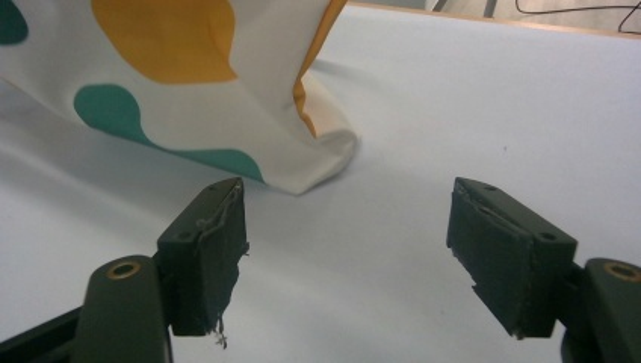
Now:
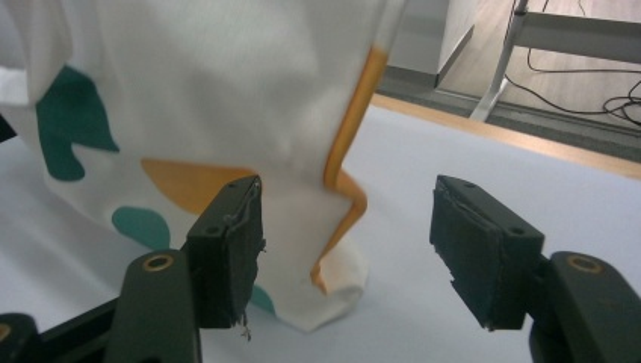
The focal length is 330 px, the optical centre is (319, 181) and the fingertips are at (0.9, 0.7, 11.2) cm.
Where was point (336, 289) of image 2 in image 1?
[326, 132]
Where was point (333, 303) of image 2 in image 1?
[324, 159]
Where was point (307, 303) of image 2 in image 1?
[296, 163]
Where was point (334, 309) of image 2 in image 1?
[326, 166]
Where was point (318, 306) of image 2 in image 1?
[308, 164]
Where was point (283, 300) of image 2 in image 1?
[270, 163]
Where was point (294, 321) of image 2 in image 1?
[282, 184]
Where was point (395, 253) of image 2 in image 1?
[389, 122]
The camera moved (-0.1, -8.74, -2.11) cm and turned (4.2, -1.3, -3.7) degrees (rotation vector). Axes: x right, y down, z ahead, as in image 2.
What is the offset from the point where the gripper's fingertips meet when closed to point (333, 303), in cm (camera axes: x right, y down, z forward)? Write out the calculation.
Same point in image 1: (324, 159)
Lens distortion: small
Corrected for the turn = (324, 159) rotated by (-4.2, 1.3, 3.7) degrees = (332, 184)
Disparity in y = 184 - 303 = -119 px
Pixels from centre = 184 - 181 = 3 px
Depth = (focal length * move down - pixels from centre * move ahead) / disparity = (330 * (-8.74) - 3 * (-2.11)) / (-119) = (-2884.2 - (-6.33)) / (-119) = -2877.87 / (-119) = 24.2 cm
Right of the camera = (x - centre x) * depth / focal length = (333 - 319) * 24.2 / 330 = 1.0 cm
Down from the camera = (y - centre y) * depth / focal length = (303 - 181) * 24.2 / 330 = 8.9 cm
Offset = (right, down, depth) - fingertips = (1.0, 8.9, 24.2) - (0.9, 0.7, 11.2) = (0.1, 8.2, 13.0) cm
Between the fingers? no
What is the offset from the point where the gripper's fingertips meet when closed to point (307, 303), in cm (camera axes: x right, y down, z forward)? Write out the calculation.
Same point in image 1: (296, 163)
Lens distortion: small
Corrected for the turn = (296, 163) rotated by (-4.2, 1.3, 3.7) degrees = (304, 186)
Disparity in y = 186 - 303 = -117 px
Pixels from centre = 186 - 181 = 5 px
Depth = (focal length * move down - pixels from centre * move ahead) / disparity = (330 * (-8.74) - 5 * (-2.11)) / (-117) = (-2884.2 - (-10.55)) / (-117) = -2873.65 / (-117) = 24.6 cm
Right of the camera = (x - centre x) * depth / focal length = (307 - 319) * 24.6 / 330 = -0.9 cm
Down from the camera = (y - centre y) * depth / focal length = (303 - 181) * 24.6 / 330 = 9.1 cm
Offset = (right, down, depth) - fingertips = (-0.9, 9.1, 24.6) - (0.9, 0.7, 11.2) = (-1.8, 8.4, 13.4) cm
Between the fingers? no
